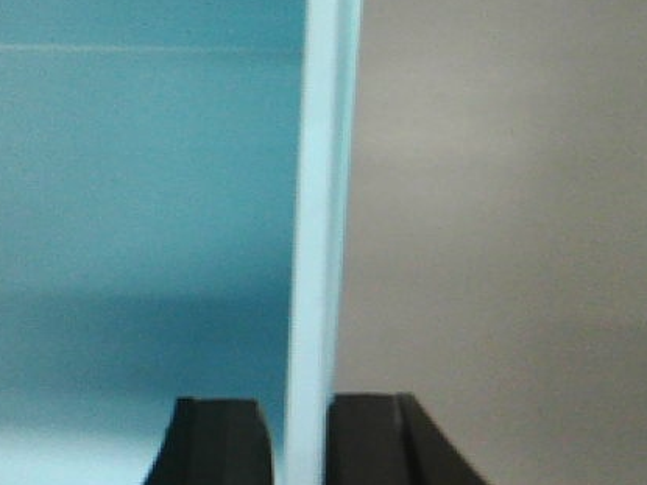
Query: From the camera, how far is the pale blue bin at column 41, row 205? Tell me briefly.
Result: Its depth is about 20.0 centimetres.
Query: Tell me the distance from the camera to the point at column 36, row 131. Tell me briefly.
Result: 20.8 centimetres or so.
Query: Which has the lower depth value, the point at column 147, row 8 or the point at column 398, row 442? Tell me briefly.
Result: Looks like the point at column 398, row 442.
Query: Estimate depth: the point at column 105, row 477. Tell me briefly.
Result: The depth is 20.7 centimetres.
